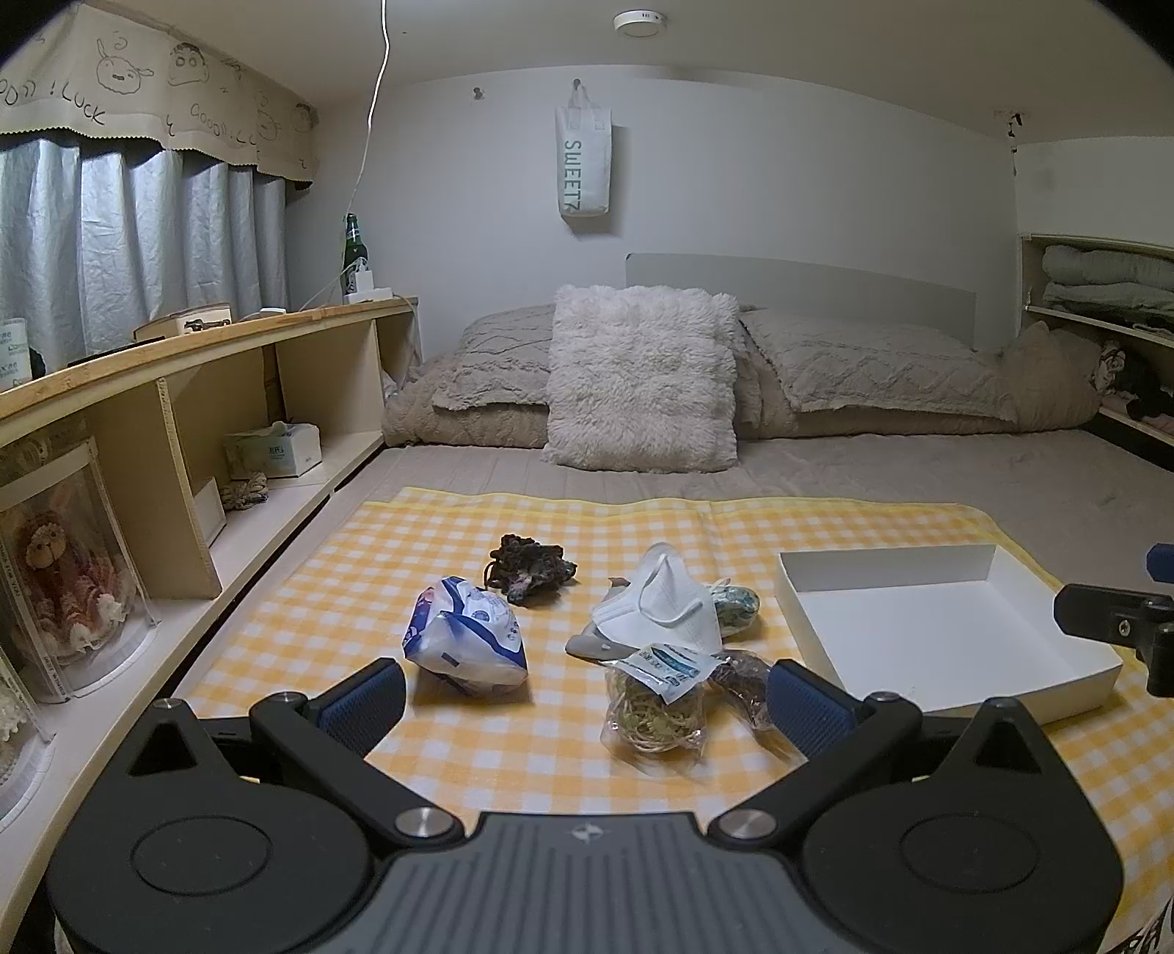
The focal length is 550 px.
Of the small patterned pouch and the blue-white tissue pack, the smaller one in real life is the small patterned pouch.
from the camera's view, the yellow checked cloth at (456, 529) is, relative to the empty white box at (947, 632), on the left.
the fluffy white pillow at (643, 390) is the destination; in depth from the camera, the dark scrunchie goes farther
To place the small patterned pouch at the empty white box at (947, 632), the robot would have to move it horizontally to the right in the image.
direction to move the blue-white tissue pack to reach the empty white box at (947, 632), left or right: right
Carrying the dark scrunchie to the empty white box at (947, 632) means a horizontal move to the right in the frame.
